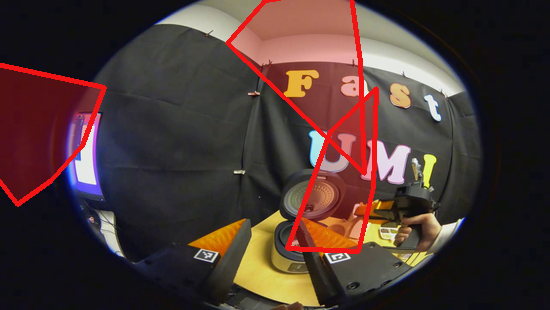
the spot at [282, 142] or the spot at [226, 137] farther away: The spot at [282, 142]
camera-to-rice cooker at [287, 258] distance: 28.0 centimeters
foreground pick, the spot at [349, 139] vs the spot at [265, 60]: The spot at [349, 139]
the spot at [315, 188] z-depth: 46.0 centimeters
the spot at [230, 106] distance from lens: 89.7 centimeters
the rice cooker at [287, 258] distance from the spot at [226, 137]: 87.8 centimeters
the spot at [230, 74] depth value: 81.1 centimeters
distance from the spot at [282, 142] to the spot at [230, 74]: 73.4 centimeters
